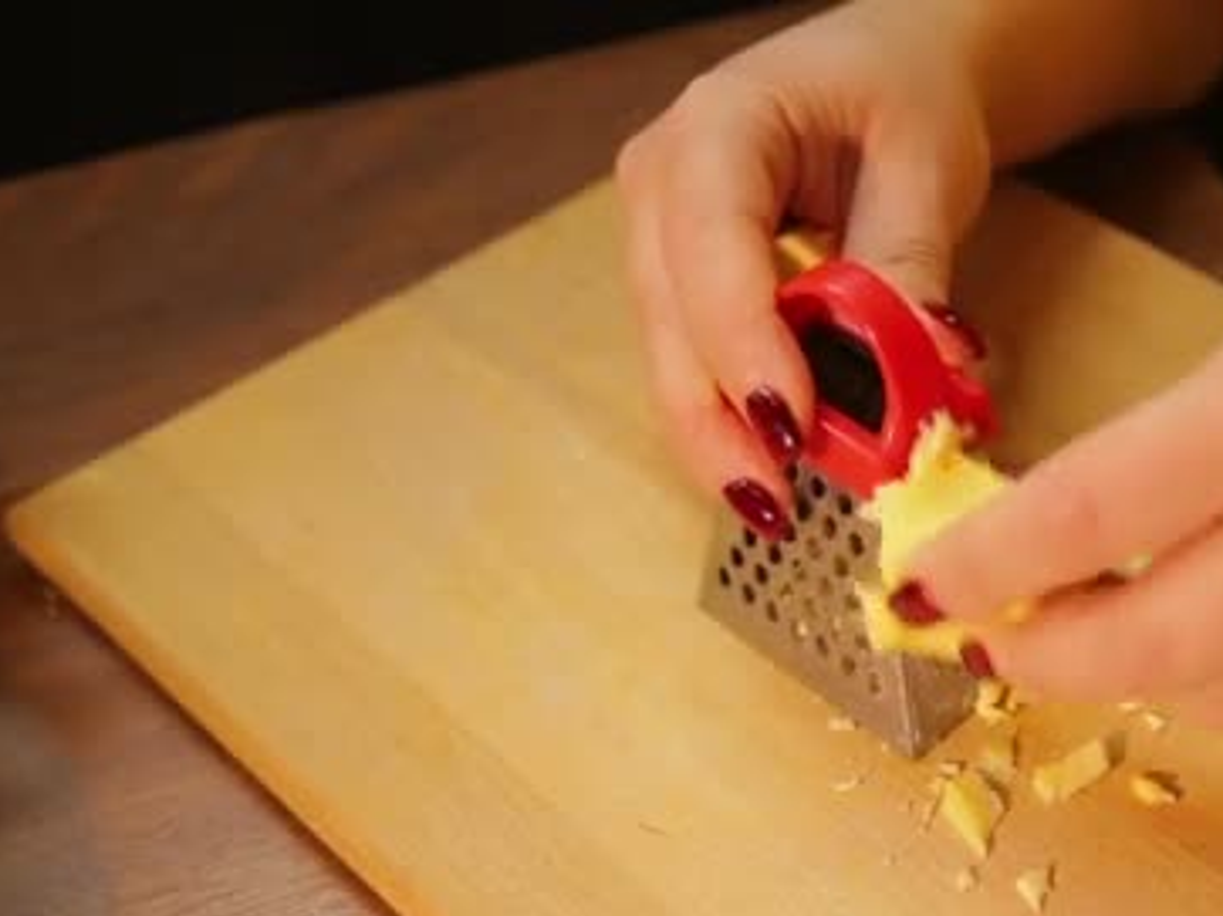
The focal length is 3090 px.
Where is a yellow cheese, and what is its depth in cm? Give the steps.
Pixel: (917, 525)
Endpoints: (896, 650), (947, 414)
Size in pixels = sqrt((947 - 896)**2 + (650 - 414)**2) = 241 px
Physical size ~ 4.2 cm
Distance from the camera = focal length * physical size / size in pixels = 3090 * 4.2 / 241 = 53.9 cm
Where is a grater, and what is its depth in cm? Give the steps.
Pixel: (829, 512)
Endpoints: (839, 711), (859, 265)
Size in pixels = sqrt((859 - 839)**2 + (711 - 265)**2) = 446 px
Physical size ~ 8.1 cm
Distance from the camera = focal length * physical size / size in pixels = 3090 * 8.1 / 446 = 56.1 cm
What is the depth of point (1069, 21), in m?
0.67
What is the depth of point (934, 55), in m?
0.64
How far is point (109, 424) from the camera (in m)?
0.65
